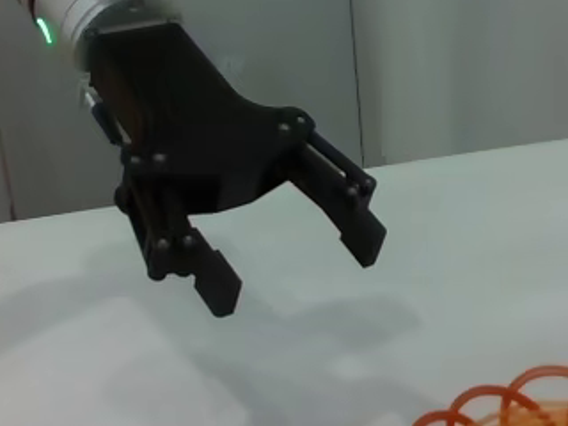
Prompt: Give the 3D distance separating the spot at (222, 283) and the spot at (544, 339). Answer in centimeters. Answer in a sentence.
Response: The actual distance between the spot at (222, 283) and the spot at (544, 339) is close to 23.4 centimeters.

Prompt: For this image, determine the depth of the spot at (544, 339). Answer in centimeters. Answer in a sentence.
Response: Along the camera's viewing axis, the spot at (544, 339) is 59.5 centimeters out.

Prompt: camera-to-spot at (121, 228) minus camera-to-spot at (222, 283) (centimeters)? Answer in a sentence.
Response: The difference in camera distance, the spot at (121, 228) minus the spot at (222, 283), is 36.3 centimeters.

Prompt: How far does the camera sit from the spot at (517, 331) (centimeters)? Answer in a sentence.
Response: The camera sees the spot at (517, 331) at a depth of 60.8 centimeters.

